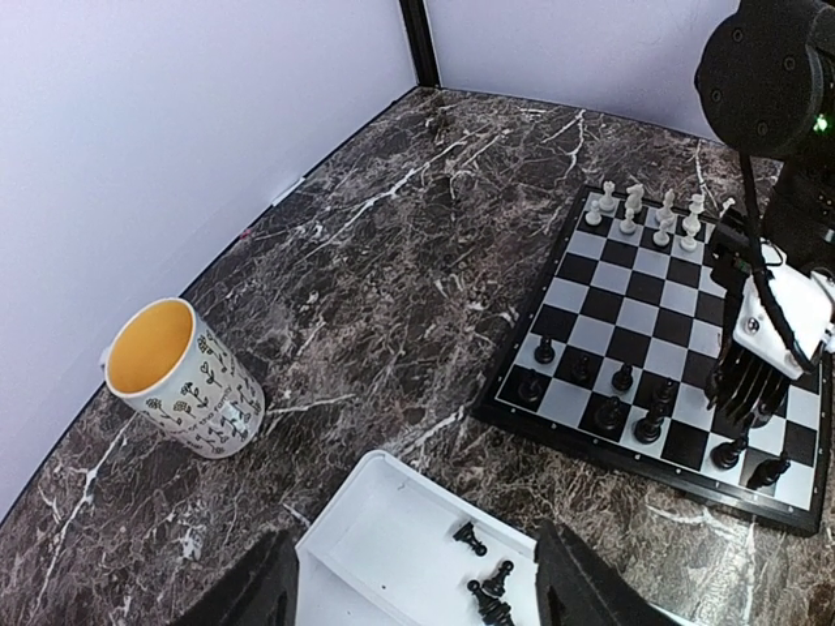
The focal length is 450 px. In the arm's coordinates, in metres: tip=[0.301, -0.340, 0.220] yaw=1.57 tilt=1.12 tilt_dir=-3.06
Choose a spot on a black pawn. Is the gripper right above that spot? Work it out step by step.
Black pawn: at (726, 453)
Spot straight below the gripper: (475, 598)
Error right in the image ≈ 0.180 m
Error up in the image ≈ 0.062 m
Image right, in the arm's axes = (cos(yaw), sin(yaw)) = (cos(1.57), sin(1.57)) = (0.001, 1.000)
Image up, in the arm's axes = (-sin(yaw), cos(yaw)) = (-1.000, 0.001)
Move = error right × image right + error up × image up = 0.180 × (0.001, 1.000) + 0.062 × (-1.000, 0.001) = (-0.062, 0.180) m
Target = tip + move = (0.301, -0.340) + (-0.062, 0.180) = (0.239, -0.160) m
Distance to move = √((-0.062)² + 0.180²) = 0.190 m
Lined up (within 0.02 m)? 0.190 ≥ 0.02, so no
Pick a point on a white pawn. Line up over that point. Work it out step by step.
White pawn: at (592, 215)
Spot straight below the gripper: (475, 598)
Error right in the image ≈ 0.147 m
Error up in the image ≈ 0.310 m
Image right, in the arm's axes = (cos(yaw), sin(yaw)) = (cos(1.57), sin(1.57)) = (0.001, 1.000)
Image up, in the arm's axes = (-sin(yaw), cos(yaw)) = (-1.000, 0.001)
Move = error right × image right + error up × image up = 0.147 × (0.001, 1.000) + 0.310 × (-1.000, 0.001) = (-0.310, 0.147) m
Target = tip + move = (0.301, -0.340) + (-0.310, 0.147) = (-0.009, -0.193) m
Distance to move = √((-0.310)² + 0.147²) = 0.343 m
Lined up already (within 0.02 m)? 0.343 ≥ 0.02, so no
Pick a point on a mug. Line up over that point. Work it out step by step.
Mug: at (192, 387)
Spot straight below the gripper: (475, 598)
Error right in the image ≈ -0.176 m
Error up in the image ≈ 0.127 m
Image right, in the arm's axes = (cos(yaw), sin(yaw)) = (cos(1.57), sin(1.57)) = (0.001, 1.000)
Image up, in the arm's axes = (-sin(yaw), cos(yaw)) = (-1.000, 0.001)
Move = error right × image right + error up × image up = -0.176 × (0.001, 1.000) + 0.127 × (-1.000, 0.001) = (-0.127, -0.176) m
Target = tip + move = (0.301, -0.340) + (-0.127, -0.176) = (0.174, -0.516) m
Distance to move = √((-0.127)² + (-0.176)²) = 0.217 m
Lined up already (within 0.02 m)? 0.217 ≥ 0.02, so no
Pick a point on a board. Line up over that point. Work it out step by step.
Board: at (616, 299)
Spot straight below the gripper: (475, 598)
Error right in the image ≈ 0.139 m
Error up in the image ≈ 0.212 m
Image right, in the arm's axes = (cos(yaw), sin(yaw)) = (cos(1.57), sin(1.57)) = (0.001, 1.000)
Image up, in the arm's axes = (-sin(yaw), cos(yaw)) = (-1.000, 0.001)
Move = error right × image right + error up × image up = 0.139 × (0.001, 1.000) + 0.212 × (-1.000, 0.001) = (-0.212, 0.139) m
Target = tip + move = (0.301, -0.340) + (-0.212, 0.139) = (0.089, -0.201) m
Distance to move = √((-0.212)² + 0.139²) = 0.254 m
Lined up already (within 0.02 m)? 0.254 ≥ 0.02, so no
